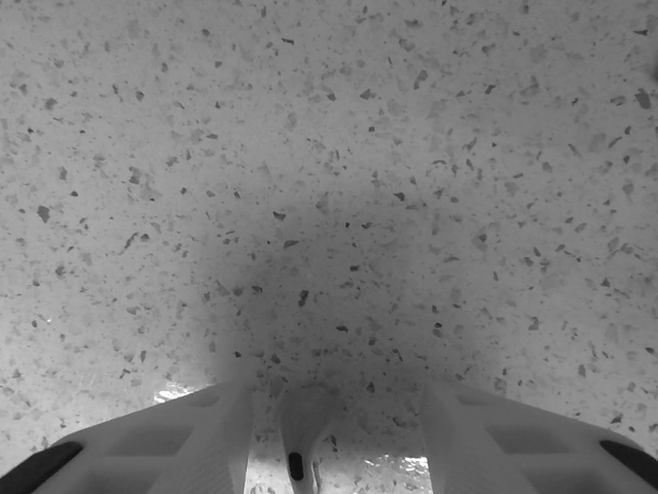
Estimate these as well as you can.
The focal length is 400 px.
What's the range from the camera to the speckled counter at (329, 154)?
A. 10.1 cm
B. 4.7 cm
A
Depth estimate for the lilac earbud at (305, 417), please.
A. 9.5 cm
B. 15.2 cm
A
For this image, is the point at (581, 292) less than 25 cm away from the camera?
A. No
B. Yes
B
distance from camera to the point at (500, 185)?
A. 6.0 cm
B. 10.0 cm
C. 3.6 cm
B
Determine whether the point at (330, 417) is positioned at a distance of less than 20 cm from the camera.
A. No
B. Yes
B
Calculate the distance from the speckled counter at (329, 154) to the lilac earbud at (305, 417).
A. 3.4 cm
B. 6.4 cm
B
